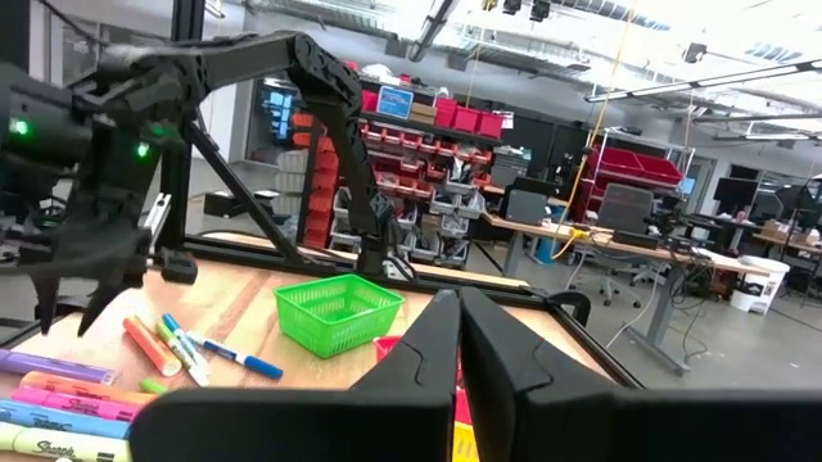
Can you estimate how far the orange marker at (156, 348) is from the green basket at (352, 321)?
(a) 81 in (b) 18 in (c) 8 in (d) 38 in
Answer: c
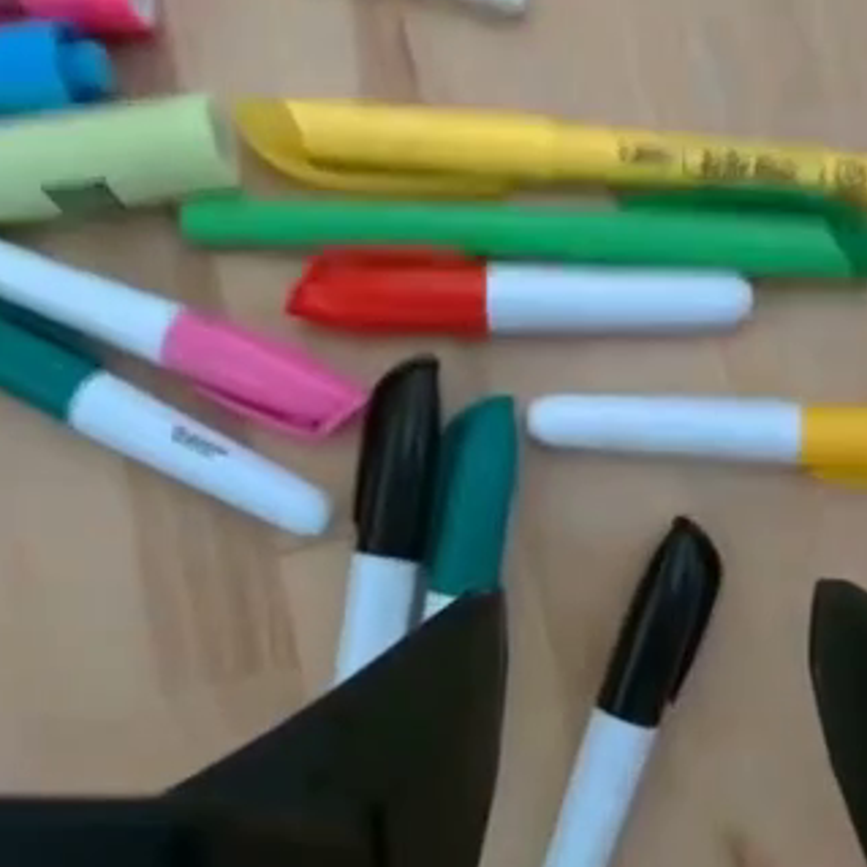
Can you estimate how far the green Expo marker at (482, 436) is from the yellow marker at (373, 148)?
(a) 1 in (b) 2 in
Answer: b
